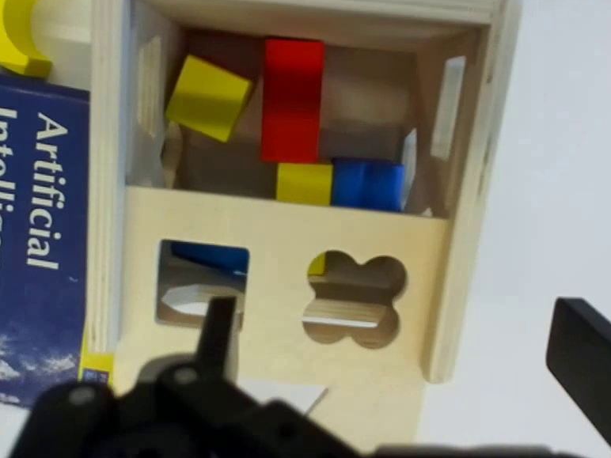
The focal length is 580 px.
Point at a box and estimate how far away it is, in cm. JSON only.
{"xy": [388, 100], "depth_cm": 30.8}
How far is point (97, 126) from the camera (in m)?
0.200
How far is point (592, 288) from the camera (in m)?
0.343
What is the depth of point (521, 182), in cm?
32.8
